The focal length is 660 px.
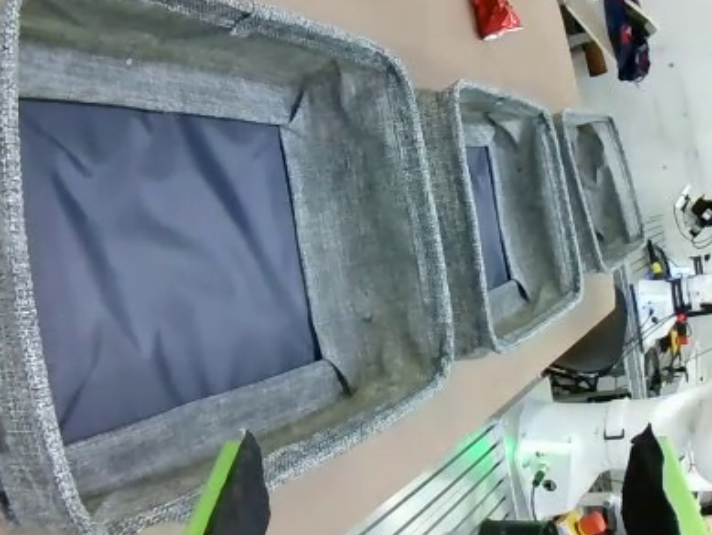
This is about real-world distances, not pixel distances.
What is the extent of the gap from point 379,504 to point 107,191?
0.995 feet

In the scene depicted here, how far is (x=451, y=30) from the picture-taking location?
714 millimetres

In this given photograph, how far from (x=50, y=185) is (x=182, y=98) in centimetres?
10.2

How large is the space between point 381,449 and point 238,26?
1.065 ft

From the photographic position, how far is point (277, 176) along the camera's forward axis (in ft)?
1.406

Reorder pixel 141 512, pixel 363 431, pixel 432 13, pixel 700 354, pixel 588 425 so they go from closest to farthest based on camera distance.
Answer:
pixel 141 512 < pixel 363 431 < pixel 432 13 < pixel 588 425 < pixel 700 354

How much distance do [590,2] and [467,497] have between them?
6.460 ft

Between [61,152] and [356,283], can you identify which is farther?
[356,283]

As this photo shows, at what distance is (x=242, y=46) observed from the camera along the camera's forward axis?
13.79 inches

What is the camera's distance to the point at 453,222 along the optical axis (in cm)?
49.2

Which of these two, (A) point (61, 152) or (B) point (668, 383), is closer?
(A) point (61, 152)

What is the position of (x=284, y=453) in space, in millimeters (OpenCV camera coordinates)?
(-34, 87, 301)

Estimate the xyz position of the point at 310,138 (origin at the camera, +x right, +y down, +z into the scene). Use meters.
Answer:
(-0.032, -0.089, 0.451)

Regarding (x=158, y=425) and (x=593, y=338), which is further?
(x=593, y=338)

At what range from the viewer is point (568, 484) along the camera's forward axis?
994 mm

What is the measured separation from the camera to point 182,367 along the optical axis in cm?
34.4

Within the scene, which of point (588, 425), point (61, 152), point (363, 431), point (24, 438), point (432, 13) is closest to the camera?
point (24, 438)

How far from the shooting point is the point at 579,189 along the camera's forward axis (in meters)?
0.790

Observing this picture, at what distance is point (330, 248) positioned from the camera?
0.455 metres

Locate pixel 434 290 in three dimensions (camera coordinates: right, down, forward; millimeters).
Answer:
(51, 15, 426)

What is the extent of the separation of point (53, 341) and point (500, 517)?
2.752 feet

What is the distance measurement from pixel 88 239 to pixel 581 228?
63.7 cm

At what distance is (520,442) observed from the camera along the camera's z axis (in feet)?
3.319
